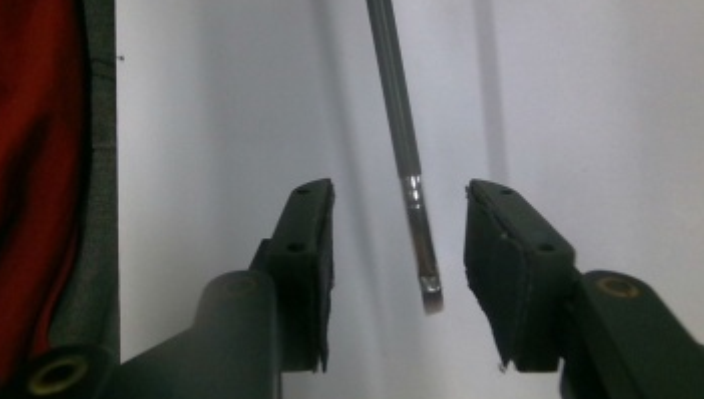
Find the depth of the spot at (x=520, y=103). Measure in m. Roughly is fine. Just the number. Answer: 0.16
How far into the scene is the spot at (x=73, y=89), counting from the camera? Measure in m. Roughly is fine. Just the number. Answer: 0.21
distance camera the spot at (x=185, y=75)
Measure in m. Roughly is fine. Just the number. Answer: 0.17
Can you tell how far the spot at (x=245, y=163) is from the camera? Measure in m. Roughly is fine. Just the number. Answer: 0.17
Find the real distance, not the image one, between the spot at (x=185, y=75) and the spot at (x=281, y=177). Measure in m. Roughly is fine. Just the number. Answer: 0.05
Estimate how far from the lens the spot at (x=384, y=219) is. Measure in m. Roughly is fine. Just the number. Answer: 0.17
Figure out the depth difference between the spot at (x=103, y=215) and the closer spot at (x=281, y=177)
Measure in m. Roughly is fine. Just the number. Answer: 0.06
What is the direct line distance between the spot at (x=245, y=163) and the spot at (x=520, y=103)? Measure in m. Roughly is fine. Just the number. Answer: 0.11
